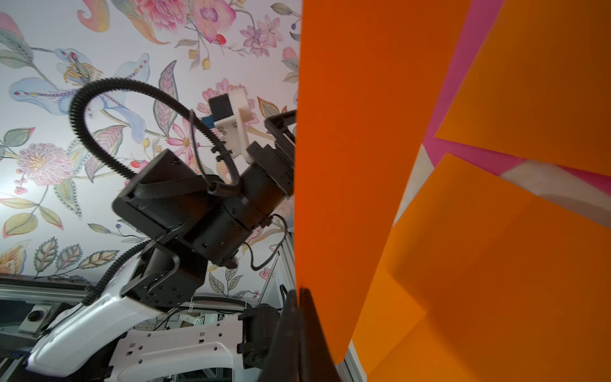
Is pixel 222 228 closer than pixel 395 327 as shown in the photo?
Yes

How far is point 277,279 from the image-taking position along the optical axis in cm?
68.9

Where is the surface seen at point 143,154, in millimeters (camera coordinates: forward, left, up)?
(537, 391, 69)

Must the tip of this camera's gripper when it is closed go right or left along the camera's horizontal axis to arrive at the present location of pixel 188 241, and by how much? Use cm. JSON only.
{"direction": "left", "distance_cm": 11.0}

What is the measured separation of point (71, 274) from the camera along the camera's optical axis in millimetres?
586

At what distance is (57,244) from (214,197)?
2.127ft

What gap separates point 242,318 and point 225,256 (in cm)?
22.7

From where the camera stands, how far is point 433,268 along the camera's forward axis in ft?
0.849

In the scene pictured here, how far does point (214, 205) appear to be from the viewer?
0.726 feet

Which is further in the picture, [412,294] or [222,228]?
[412,294]

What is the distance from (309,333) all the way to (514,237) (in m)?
0.236

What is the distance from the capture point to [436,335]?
0.771 ft

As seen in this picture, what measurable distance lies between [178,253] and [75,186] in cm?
52.7

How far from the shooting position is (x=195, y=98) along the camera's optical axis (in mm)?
527

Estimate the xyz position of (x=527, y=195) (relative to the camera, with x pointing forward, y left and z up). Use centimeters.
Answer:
(19.9, -21.4, -1.1)

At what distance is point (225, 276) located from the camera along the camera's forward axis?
71.5cm

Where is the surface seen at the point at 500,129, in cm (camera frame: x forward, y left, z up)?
(23.8, -22.6, 5.6)

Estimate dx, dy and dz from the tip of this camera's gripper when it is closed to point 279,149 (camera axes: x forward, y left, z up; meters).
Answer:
(0.098, 0.018, 0.079)

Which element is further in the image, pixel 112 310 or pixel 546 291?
pixel 112 310

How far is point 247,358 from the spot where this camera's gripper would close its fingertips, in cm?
33.6

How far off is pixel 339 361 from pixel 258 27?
603 millimetres

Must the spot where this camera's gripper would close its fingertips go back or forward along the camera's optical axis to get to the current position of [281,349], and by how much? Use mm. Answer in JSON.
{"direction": "back", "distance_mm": 32}

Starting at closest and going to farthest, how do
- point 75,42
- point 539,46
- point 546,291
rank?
point 546,291 → point 539,46 → point 75,42

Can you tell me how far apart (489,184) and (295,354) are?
0.269 metres

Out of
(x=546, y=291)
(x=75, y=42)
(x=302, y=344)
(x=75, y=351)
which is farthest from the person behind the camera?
(x=75, y=42)

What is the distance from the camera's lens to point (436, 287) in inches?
9.80

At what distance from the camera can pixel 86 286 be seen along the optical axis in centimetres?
60.3
